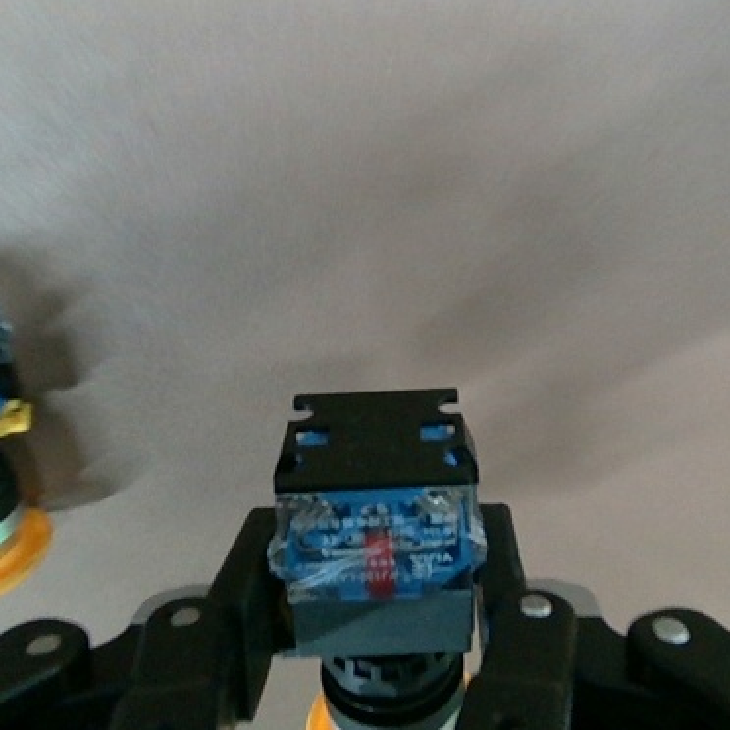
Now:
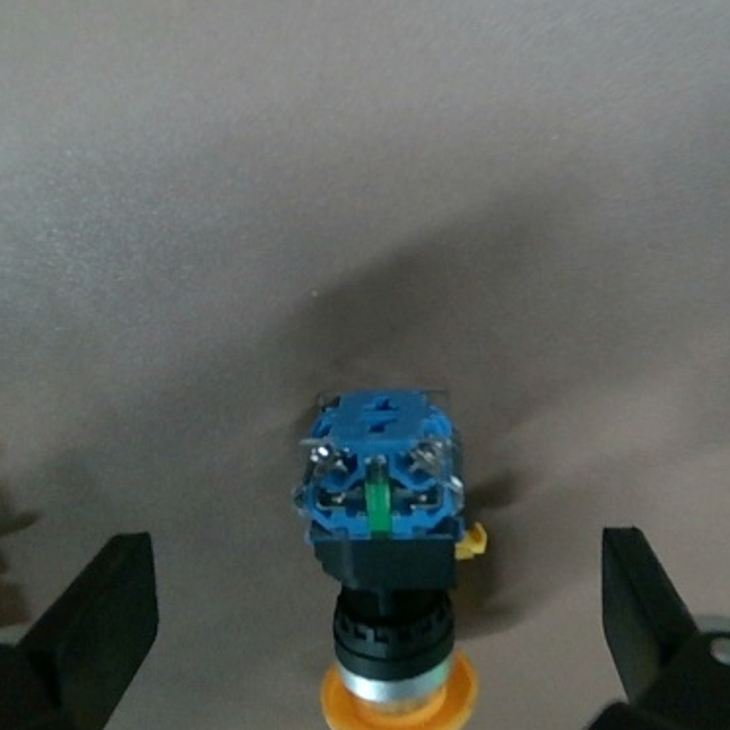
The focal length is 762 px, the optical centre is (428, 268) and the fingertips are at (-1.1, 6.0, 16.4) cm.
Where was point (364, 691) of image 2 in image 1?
out of view
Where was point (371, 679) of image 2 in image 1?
out of view
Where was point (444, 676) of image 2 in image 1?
[4, 537]
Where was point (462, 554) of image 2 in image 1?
out of view
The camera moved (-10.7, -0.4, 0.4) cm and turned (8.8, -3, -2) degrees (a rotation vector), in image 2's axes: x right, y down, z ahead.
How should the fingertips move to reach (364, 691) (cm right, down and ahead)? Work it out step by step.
Same point in image 1: out of view, so can't triangulate
Estimated depth ≈ 17.6 cm
Right of the camera = (x - centre x) * depth / focal length = (364 - 428) * 17.6 / 762 = -1.5 cm
Down from the camera = (y - centre y) * depth / focal length = (691 - 268) * 17.6 / 762 = 9.8 cm
Offset = (right, down, depth) - fingertips = (-1.5, 9.8, 17.6) - (-1.1, 6.0, 16.4) = (-0.4, 3.8, 1.2) cm
Is that point where the fingertips would close? no
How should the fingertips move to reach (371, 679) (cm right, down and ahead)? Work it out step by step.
Same point in image 1: out of view, so can't triangulate
Estimated depth ≈ 17.6 cm
Right of the camera = (x - centre x) * depth / focal length = (371 - 428) * 17.6 / 762 = -1.3 cm
Down from the camera = (y - centre y) * depth / focal length = (679 - 268) * 17.6 / 762 = 9.5 cm
Offset = (right, down, depth) - fingertips = (-1.3, 9.5, 17.6) - (-1.1, 6.0, 16.4) = (-0.2, 3.5, 1.2) cm
Is that point where the fingertips would close? no
